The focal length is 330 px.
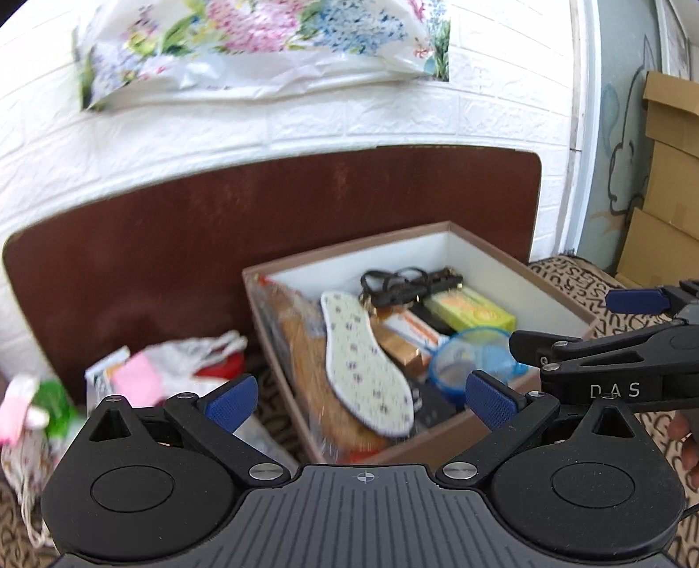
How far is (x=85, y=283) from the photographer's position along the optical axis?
29.7 cm

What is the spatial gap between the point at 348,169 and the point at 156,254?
24.7 cm

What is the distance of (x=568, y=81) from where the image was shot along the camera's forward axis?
0.529 meters

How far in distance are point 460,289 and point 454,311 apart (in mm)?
62

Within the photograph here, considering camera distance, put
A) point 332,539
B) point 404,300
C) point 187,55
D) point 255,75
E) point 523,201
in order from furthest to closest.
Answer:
point 523,201
point 404,300
point 255,75
point 187,55
point 332,539

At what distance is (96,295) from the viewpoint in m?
0.309

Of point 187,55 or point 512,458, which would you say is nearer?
point 512,458

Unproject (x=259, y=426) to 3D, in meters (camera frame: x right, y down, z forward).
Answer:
(-0.078, 0.122, 0.259)

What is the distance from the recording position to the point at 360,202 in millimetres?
411

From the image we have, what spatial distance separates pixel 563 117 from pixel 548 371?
0.749m

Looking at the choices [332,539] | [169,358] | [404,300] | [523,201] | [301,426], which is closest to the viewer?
[332,539]

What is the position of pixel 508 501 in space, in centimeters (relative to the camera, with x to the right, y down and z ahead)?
(2.9, 4.0, 4.6)

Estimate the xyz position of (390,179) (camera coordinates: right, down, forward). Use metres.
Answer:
(0.052, -0.136, 0.414)

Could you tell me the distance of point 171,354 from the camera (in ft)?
1.132

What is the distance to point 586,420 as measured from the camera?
0.066 metres

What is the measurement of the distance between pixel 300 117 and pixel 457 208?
0.269 meters

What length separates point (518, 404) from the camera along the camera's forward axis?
3.59 inches

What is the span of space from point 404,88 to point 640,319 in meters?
0.564

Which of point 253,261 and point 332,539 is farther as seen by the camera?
point 253,261

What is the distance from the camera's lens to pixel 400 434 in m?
0.240

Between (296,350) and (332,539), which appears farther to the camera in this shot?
(296,350)

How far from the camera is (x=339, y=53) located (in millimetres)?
315

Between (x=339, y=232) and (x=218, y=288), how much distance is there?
16.7 centimetres
